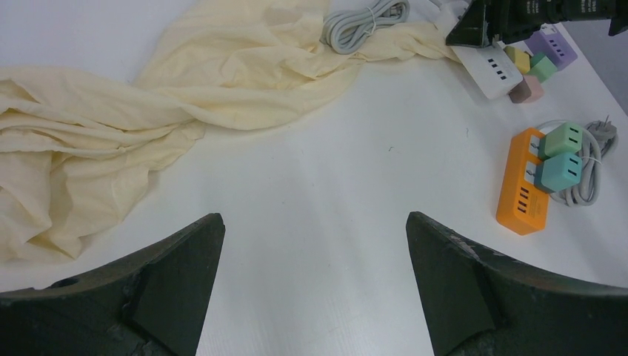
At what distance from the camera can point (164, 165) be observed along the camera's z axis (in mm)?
348

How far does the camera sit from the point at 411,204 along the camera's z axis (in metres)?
0.408

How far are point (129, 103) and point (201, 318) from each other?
0.267 m

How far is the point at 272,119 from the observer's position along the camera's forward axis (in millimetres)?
389

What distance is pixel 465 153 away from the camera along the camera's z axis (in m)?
0.459

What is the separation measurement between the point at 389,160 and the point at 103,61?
0.375 m

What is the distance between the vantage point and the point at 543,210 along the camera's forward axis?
0.413 m

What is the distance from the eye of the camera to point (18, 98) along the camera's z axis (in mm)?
272

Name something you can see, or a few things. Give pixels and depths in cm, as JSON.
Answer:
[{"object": "teal plug", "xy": [560, 170], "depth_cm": 39.0}, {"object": "counter", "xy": [318, 148], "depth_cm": 40.7}, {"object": "mint plug", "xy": [565, 138], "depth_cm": 40.9}]

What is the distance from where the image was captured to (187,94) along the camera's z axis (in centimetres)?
34.4

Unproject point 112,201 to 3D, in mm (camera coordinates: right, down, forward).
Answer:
(-202, 22, 310)

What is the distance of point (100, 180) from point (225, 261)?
5.71 inches

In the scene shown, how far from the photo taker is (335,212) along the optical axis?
1.246 feet

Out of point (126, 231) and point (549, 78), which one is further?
point (549, 78)

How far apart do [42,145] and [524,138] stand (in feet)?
1.876

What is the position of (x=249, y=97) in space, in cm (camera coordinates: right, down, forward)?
(-8.0, -9.3, 36.5)

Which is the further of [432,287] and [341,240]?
[341,240]

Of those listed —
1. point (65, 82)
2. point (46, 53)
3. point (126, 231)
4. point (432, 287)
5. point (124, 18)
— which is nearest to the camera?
point (432, 287)
